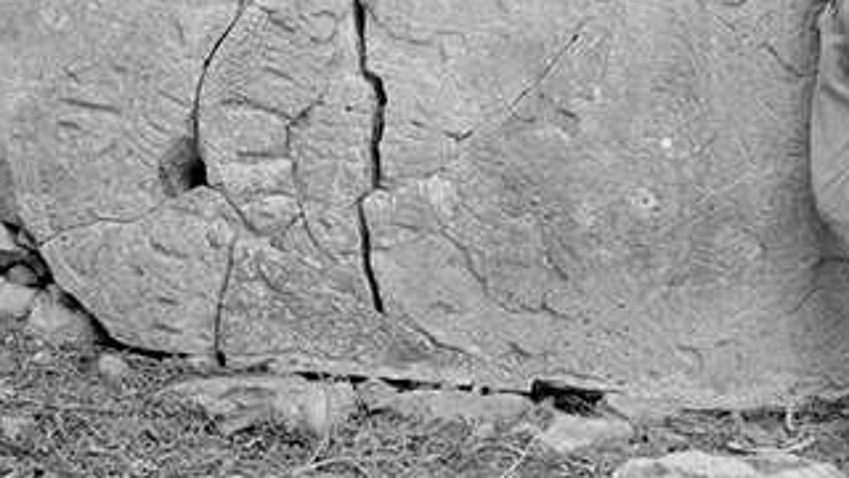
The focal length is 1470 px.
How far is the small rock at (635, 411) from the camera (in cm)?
351.8
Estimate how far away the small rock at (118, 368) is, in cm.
349.7
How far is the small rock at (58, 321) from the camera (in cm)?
362.7
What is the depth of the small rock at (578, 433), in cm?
338.3
